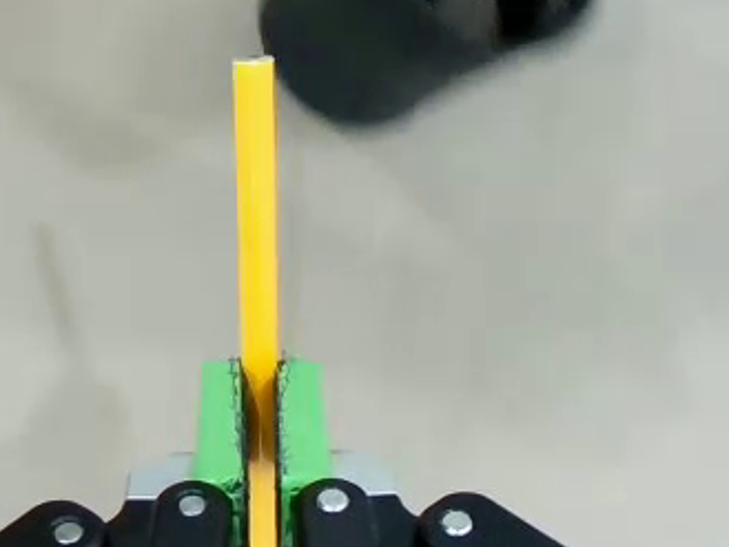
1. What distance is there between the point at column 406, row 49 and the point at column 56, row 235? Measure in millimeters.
129
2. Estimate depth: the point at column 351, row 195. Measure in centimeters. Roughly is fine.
30
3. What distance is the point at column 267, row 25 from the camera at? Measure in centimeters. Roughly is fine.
28
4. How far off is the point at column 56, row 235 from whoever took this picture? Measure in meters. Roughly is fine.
0.25
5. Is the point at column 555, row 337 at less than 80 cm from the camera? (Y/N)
Y.
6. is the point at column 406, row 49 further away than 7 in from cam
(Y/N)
Y.
